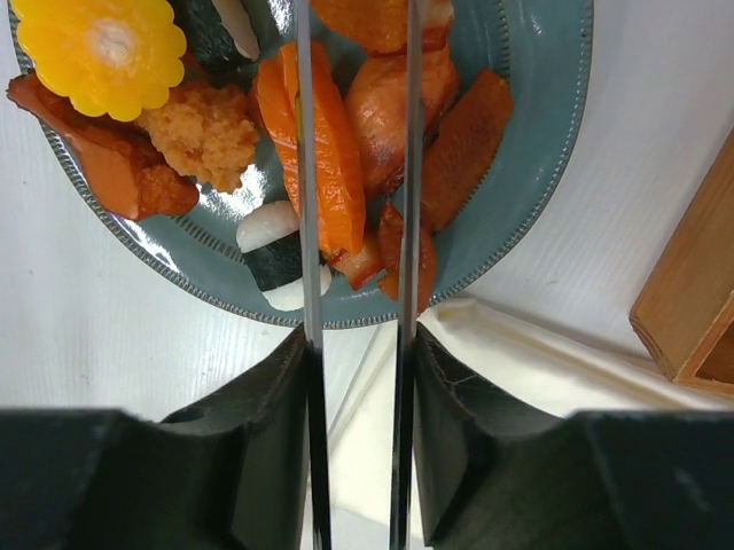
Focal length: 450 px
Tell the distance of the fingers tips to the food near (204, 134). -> 9.0 centimetres.
